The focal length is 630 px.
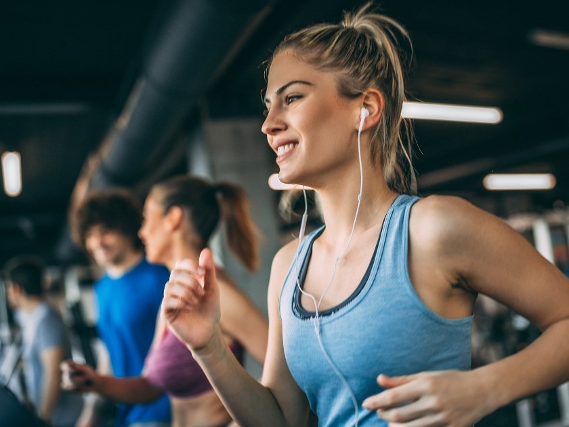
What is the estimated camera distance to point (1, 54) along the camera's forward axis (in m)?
5.18

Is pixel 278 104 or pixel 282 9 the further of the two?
pixel 282 9

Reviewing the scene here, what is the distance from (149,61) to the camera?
404cm

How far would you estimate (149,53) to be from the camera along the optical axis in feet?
13.2

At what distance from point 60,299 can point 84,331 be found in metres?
17.6

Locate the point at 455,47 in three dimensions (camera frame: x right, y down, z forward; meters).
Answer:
(1.56, -1.51, 5.71)

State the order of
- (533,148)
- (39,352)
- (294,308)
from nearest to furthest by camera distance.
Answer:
(294,308) < (39,352) < (533,148)

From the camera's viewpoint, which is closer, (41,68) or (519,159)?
(41,68)

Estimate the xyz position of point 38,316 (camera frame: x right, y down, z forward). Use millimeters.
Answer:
(-1382, 581, 3532)

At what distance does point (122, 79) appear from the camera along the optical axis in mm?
5968

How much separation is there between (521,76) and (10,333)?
961cm

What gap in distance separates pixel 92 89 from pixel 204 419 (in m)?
4.74

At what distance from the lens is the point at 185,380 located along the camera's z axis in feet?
6.02

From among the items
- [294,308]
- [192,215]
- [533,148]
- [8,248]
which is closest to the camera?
[294,308]

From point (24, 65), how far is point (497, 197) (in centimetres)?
1160

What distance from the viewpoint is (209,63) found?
359 centimetres

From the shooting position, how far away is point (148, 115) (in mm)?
4823

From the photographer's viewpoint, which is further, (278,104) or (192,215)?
(192,215)

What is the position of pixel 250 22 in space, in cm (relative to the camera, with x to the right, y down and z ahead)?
(-17, -93, 307)

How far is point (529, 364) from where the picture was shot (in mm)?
845

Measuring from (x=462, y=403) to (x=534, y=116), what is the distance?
26.9ft

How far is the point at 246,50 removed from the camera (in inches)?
190

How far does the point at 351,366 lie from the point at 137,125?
14.9 feet
